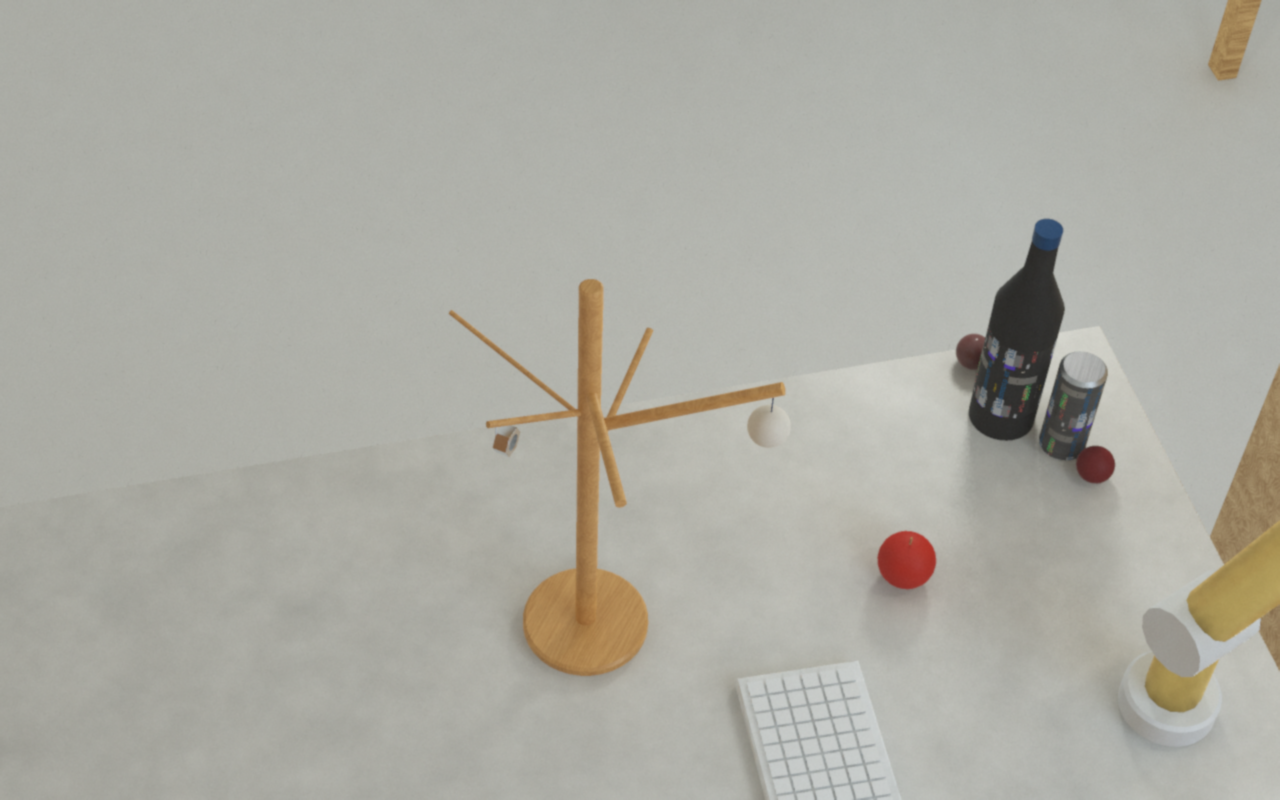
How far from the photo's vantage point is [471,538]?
7.263ft

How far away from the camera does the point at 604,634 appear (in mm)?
2121

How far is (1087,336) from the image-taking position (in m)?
2.434

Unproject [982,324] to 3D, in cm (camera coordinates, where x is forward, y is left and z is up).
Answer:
(332.6, -55.7, 12.3)

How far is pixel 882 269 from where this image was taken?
133.90 inches

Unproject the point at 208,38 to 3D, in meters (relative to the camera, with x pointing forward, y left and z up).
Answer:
(3.733, 0.788, 0.660)

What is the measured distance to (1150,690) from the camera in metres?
2.060

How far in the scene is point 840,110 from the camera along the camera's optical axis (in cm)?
365.6

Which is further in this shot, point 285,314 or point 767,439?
point 285,314

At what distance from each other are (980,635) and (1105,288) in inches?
54.08

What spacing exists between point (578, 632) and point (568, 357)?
3.851 ft

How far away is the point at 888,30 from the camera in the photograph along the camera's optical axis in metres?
3.805

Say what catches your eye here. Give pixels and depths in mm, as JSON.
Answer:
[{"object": "nut", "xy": [506, 440], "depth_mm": 1828}]

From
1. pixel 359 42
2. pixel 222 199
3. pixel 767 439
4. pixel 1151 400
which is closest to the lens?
pixel 767 439

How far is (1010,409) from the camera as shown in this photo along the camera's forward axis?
2.284 m

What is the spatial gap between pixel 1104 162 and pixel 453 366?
122.1 centimetres

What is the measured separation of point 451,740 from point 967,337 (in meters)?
0.775

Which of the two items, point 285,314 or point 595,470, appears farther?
point 285,314
